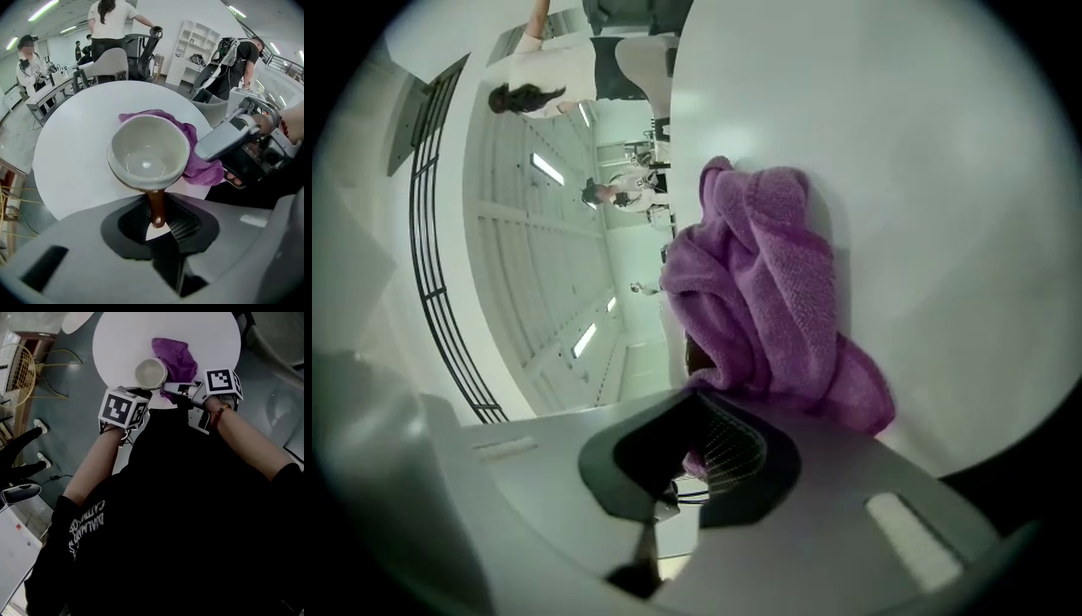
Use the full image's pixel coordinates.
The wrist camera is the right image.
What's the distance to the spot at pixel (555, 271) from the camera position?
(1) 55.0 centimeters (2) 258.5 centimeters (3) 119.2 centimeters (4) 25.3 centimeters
(2)
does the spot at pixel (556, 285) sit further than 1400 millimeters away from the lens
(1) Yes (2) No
(1)
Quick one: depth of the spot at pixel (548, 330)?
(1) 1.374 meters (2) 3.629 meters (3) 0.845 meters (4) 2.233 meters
(4)
